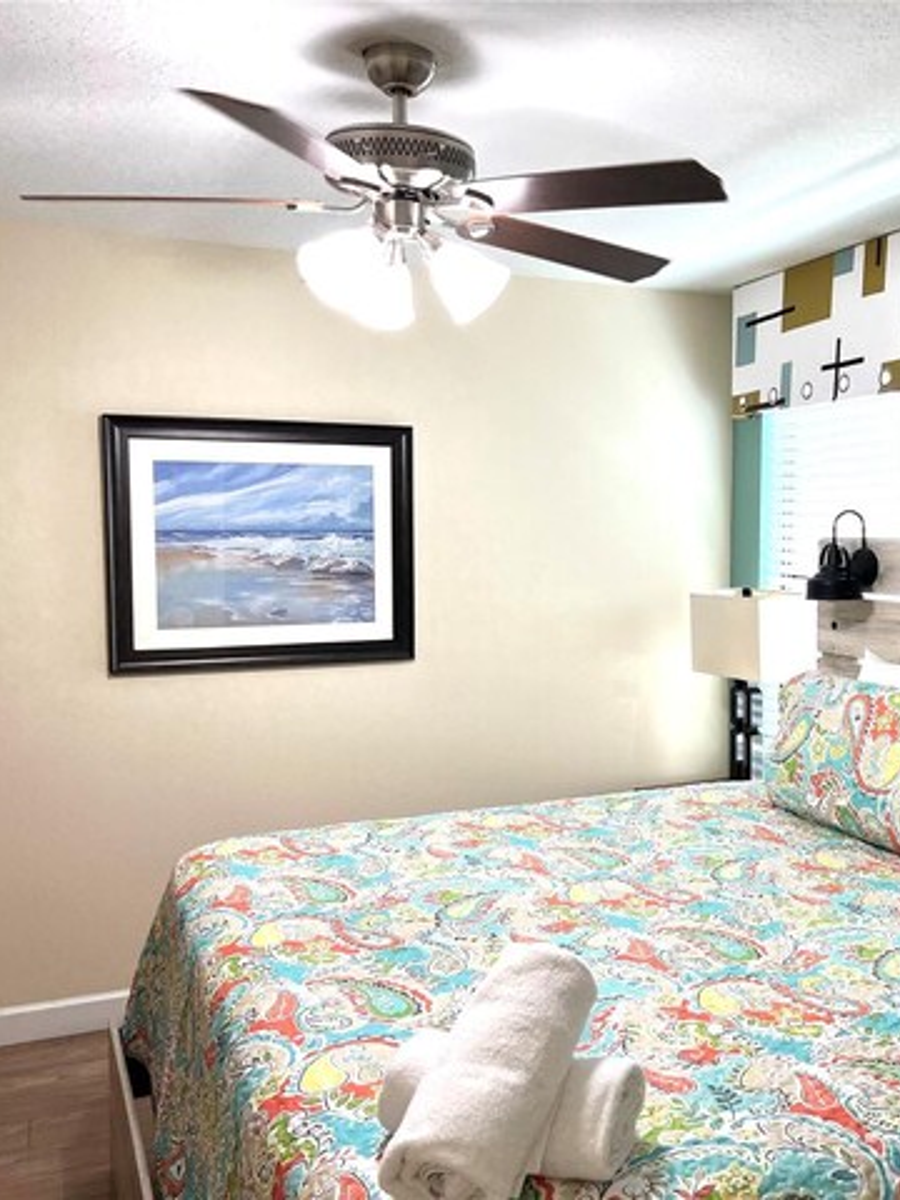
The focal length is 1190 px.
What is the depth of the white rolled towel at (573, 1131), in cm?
151.0
